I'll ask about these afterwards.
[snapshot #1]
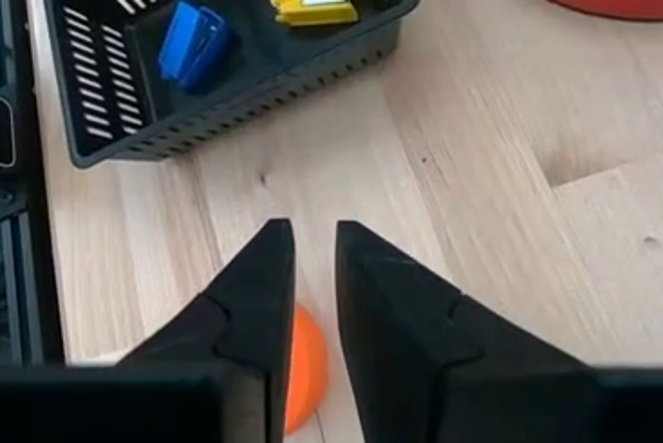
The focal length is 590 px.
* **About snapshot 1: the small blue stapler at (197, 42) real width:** 28 millimeters.
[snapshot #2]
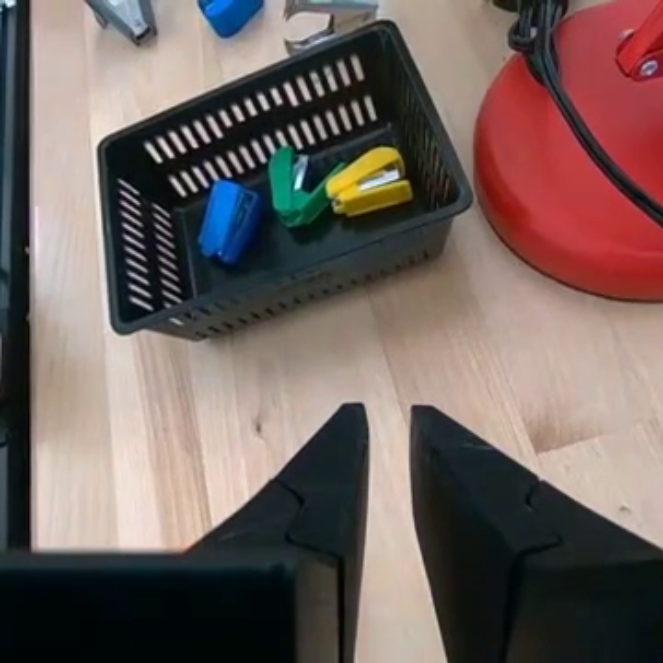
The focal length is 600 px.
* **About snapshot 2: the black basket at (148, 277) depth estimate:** 272 millimeters.
